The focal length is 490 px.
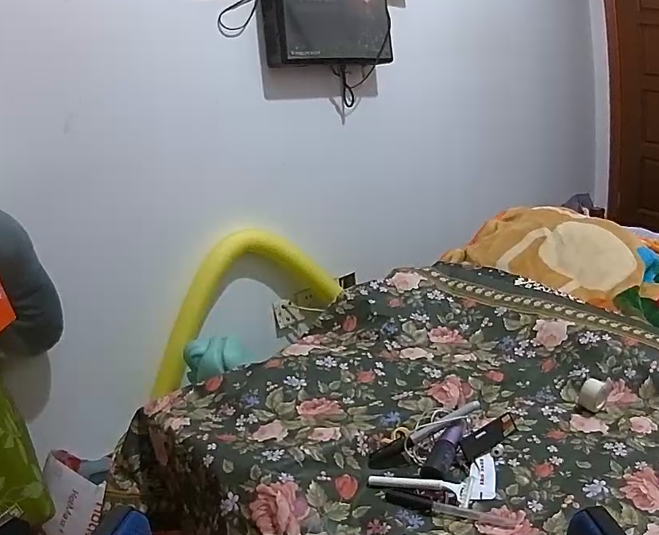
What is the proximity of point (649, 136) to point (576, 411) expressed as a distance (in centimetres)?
264.2

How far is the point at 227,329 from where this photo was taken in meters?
1.335

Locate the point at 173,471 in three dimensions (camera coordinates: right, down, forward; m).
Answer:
(-0.194, 0.239, 0.536)

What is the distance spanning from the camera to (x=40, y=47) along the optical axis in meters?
0.897

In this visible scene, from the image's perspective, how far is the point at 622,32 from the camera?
232.4cm

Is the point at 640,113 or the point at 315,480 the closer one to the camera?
the point at 315,480

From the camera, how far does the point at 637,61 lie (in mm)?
2311

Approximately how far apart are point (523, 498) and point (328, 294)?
1080 millimetres

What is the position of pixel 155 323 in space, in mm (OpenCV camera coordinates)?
(-447, 129, 1199)

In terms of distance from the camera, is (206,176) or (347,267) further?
(347,267)

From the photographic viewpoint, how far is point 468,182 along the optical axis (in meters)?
1.897

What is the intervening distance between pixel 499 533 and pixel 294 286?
3.689 ft

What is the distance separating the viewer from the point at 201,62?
1.156 m

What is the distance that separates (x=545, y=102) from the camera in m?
2.197

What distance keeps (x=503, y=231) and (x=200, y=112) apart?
78.4 cm

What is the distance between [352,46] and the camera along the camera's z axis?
1333 millimetres

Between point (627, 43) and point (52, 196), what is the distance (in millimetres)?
2960

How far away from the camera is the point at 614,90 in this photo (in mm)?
2467

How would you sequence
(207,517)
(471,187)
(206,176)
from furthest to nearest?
(471,187) → (206,176) → (207,517)

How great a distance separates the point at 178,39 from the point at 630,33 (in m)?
2.563

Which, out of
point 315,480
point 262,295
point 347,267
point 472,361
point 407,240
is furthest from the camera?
point 407,240

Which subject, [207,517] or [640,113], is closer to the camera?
[207,517]

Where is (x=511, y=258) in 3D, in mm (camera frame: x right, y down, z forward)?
(322, -25, 836)
